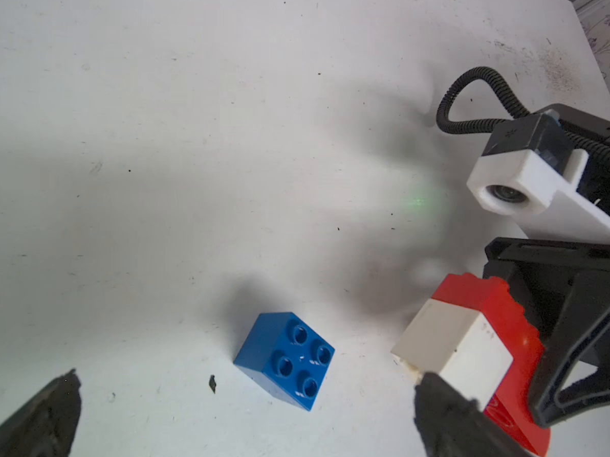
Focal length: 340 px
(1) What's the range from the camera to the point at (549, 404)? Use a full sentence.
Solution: From the viewpoint of this photo, the point at (549, 404) is 0.197 m away.
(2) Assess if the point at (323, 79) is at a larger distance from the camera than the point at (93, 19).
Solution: yes
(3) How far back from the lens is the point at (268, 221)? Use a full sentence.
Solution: From the lens, the point at (268, 221) is about 0.232 m away.
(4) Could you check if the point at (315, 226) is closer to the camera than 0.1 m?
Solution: no
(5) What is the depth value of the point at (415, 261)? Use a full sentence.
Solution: In this image, the depth of the point at (415, 261) is roughly 0.298 m.
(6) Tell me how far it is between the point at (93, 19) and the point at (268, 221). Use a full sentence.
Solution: The point at (268, 221) lies at a distance from the point at (93, 19) of about 0.168 m.
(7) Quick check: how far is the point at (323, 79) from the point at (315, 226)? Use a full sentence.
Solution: Measured in 3D, the distance from the point at (323, 79) to the point at (315, 226) is 0.123 m.
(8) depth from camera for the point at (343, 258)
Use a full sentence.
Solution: In this image, the depth of the point at (343, 258) is roughly 0.259 m.
